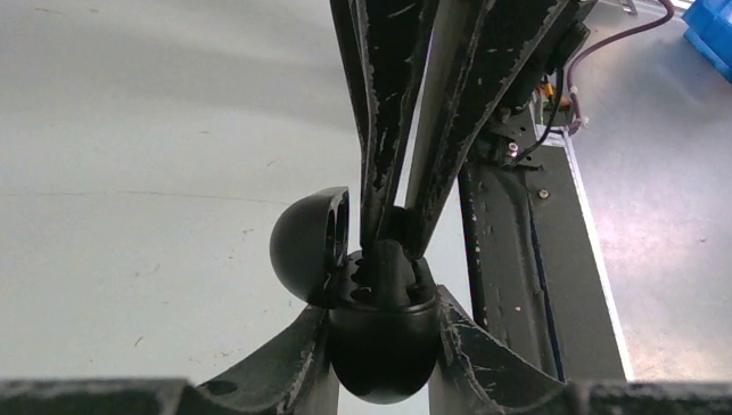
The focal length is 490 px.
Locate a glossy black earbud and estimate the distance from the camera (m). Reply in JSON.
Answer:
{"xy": [391, 265], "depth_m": 0.112}

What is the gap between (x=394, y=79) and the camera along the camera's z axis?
103 mm

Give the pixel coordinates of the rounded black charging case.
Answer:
(384, 358)

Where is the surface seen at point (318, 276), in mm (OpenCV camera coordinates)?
(-10, 15, 103)

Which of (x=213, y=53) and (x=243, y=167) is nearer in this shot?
(x=243, y=167)

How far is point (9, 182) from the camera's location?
0.371 meters

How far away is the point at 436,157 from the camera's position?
113 mm

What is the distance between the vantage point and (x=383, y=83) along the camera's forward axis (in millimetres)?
104

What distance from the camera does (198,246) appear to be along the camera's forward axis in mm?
374

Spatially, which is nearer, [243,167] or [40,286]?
[40,286]

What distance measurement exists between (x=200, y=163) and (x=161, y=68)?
0.114m

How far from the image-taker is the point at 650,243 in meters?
0.469

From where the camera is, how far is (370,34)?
0.098 m

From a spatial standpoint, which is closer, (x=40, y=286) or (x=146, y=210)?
(x=40, y=286)

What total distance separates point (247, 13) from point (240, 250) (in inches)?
11.17

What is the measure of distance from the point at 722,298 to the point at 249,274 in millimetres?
440

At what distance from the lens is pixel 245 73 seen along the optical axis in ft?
1.586

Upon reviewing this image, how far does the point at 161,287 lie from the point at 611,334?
359mm

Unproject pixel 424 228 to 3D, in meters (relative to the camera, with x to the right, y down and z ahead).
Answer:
(0.015, 0.005, 0.124)
